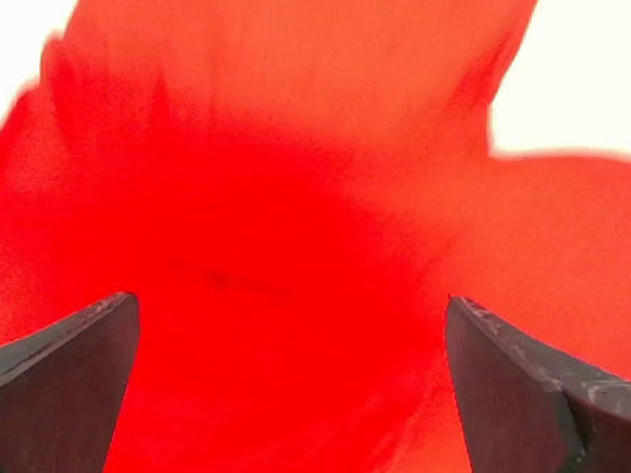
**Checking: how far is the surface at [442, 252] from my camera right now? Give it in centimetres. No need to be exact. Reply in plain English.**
From the viewpoint of this photo, the surface at [442, 252] is 27 cm away.

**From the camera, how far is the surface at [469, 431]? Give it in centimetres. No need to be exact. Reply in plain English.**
The depth of the surface at [469, 431] is 13 cm.

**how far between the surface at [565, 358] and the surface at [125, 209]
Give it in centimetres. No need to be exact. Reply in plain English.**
The actual distance between the surface at [565, 358] and the surface at [125, 209] is close to 21 cm.

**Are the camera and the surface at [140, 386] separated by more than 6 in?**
Yes.

